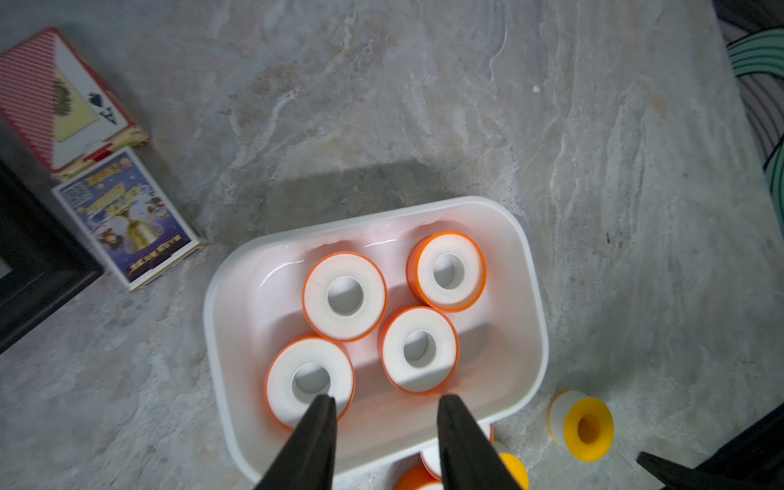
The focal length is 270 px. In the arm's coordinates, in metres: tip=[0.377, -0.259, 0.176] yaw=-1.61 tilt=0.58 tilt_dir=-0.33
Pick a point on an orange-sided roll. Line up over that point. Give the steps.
Orange-sided roll: pixel (445, 268)
Where the gripper would land: (355, 326)
Gap right in the picture ≈ 0.089 m
Gap up in the picture ≈ 0.049 m
Picture right, in the arm's axes = (cos(yaw), sin(yaw)) = (cos(-1.61), sin(-1.61)) = (-0.039, -0.999)
Picture up, in the arm's axes = (-sin(yaw), cos(yaw)) = (0.999, -0.039)
Move = gap right × picture right + gap up × picture up = 0.089 × (-0.039, -0.999) + 0.049 × (0.999, -0.039) = (0.045, -0.091) m
Target = tip + move = (0.377, -0.259) + (0.045, -0.091) = (0.422, -0.350) m
Length of the move = √(0.045² + (-0.091)²) = 0.102 m
Lined up before moving (within 0.02 m)? 0.102 ≥ 0.02, so no
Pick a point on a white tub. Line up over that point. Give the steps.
White tub: pixel (254, 319)
Where the gripper would land: (355, 326)
Gap right in the picture ≈ -0.087 m
Gap up in the picture ≈ 0.006 m
Picture right, in the arm's axes = (cos(yaw), sin(yaw)) = (cos(-1.61), sin(-1.61)) = (-0.039, -0.999)
Picture up, in the arm's axes = (-sin(yaw), cos(yaw)) = (0.999, -0.039)
Move = gap right × picture right + gap up × picture up = -0.087 × (-0.039, -0.999) + 0.006 × (0.999, -0.039) = (0.009, 0.087) m
Target = tip + move = (0.377, -0.259) + (0.009, 0.087) = (0.386, -0.172) m
Length of the move = √(0.009² + 0.087²) = 0.087 m
Lined up before moving (within 0.02 m)? 0.087 ≥ 0.02, so no
